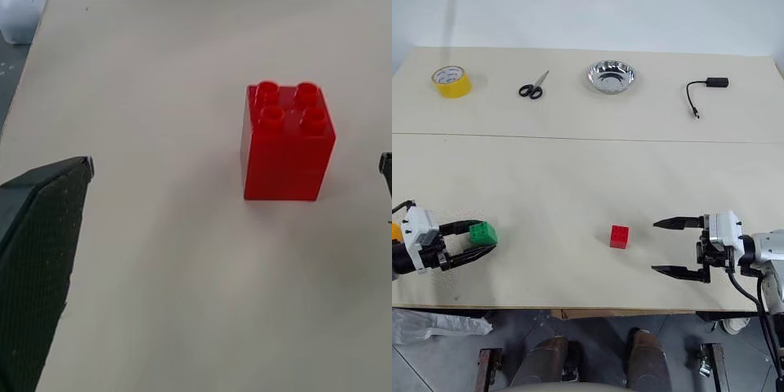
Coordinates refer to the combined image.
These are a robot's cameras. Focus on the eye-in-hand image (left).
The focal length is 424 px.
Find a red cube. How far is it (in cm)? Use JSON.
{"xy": [286, 140], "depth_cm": 15.3}
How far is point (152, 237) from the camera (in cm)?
16.4
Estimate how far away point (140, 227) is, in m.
0.166
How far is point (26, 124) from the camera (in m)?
0.205
